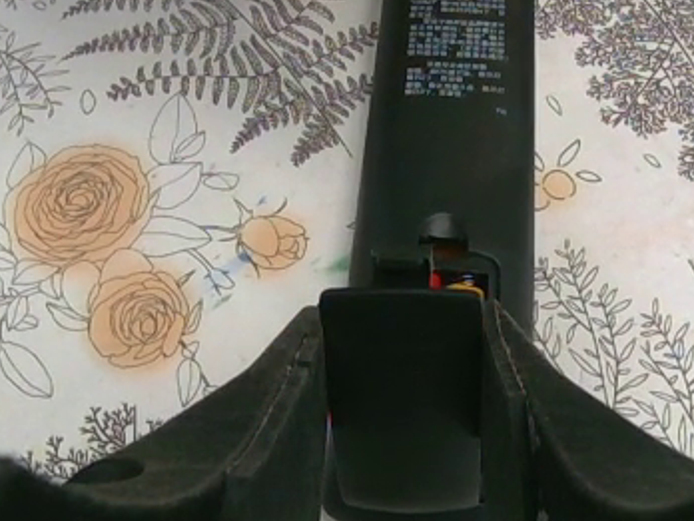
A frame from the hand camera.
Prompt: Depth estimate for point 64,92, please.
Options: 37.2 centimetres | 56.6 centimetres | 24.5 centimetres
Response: 24.5 centimetres

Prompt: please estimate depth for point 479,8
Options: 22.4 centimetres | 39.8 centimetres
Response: 22.4 centimetres

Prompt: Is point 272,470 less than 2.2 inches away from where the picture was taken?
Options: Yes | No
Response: No

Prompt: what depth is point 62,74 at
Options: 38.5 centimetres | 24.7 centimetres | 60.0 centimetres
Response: 24.7 centimetres

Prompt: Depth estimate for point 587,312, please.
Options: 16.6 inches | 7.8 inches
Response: 7.8 inches

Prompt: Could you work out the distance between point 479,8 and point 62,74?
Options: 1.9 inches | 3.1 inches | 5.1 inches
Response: 5.1 inches

